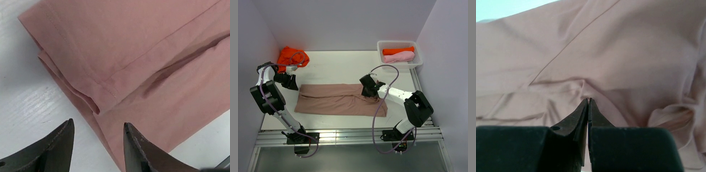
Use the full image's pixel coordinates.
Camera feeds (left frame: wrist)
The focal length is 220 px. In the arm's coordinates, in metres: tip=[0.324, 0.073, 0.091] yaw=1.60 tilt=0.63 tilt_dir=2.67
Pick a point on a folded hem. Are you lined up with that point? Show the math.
Folded hem: at (174, 39)
Spot straight below the gripper: (79, 99)
Offset right in the image: about 0.107 m
Offset up in the image: about 0.053 m
Image right, in the arm's axes = (cos(yaw), sin(yaw)) = (cos(1.60), sin(1.60)) = (-0.029, 1.000)
Image up, in the arm's axes = (-sin(yaw), cos(yaw)) = (-1.000, -0.029)
Move = offset right * image right + offset up * image up = 0.107 * (-0.029, 1.000) + 0.053 * (-1.000, -0.029) = (-0.056, 0.105) m
Target = tip + move = (0.324, 0.073) + (-0.056, 0.105) = (0.268, 0.178) m
Distance to move = sqrt((-0.056)^2 + 0.105^2) = 0.119 m
Lined up (within 0.02 m)? 0.119 >= 0.02, so no
